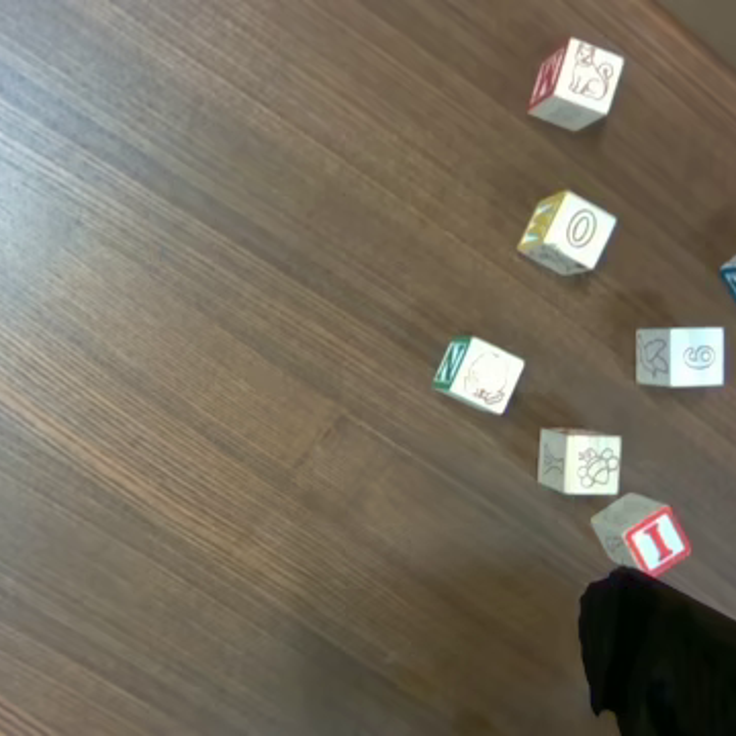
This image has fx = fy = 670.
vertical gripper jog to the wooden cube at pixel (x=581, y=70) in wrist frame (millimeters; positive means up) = 61
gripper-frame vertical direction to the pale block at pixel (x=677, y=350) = down
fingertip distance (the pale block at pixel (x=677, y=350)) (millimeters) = 322
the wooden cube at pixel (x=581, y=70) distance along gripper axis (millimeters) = 291
